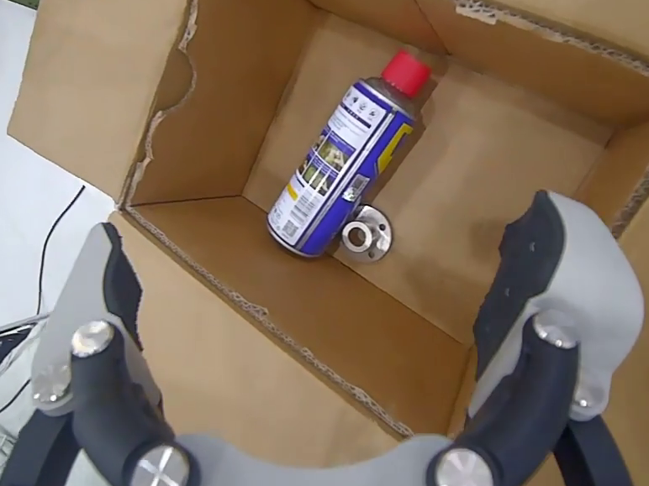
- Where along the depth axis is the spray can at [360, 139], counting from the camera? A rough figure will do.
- 33 cm.
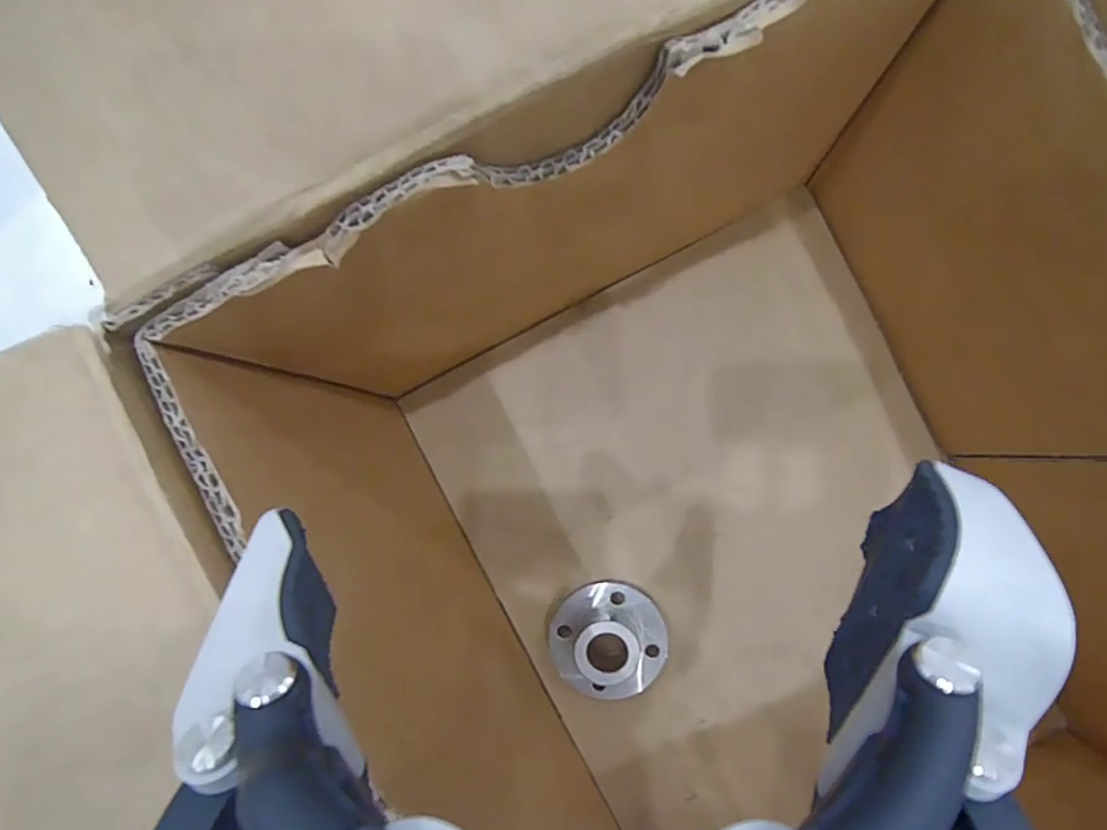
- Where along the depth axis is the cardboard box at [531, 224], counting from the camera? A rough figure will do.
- 17 cm.
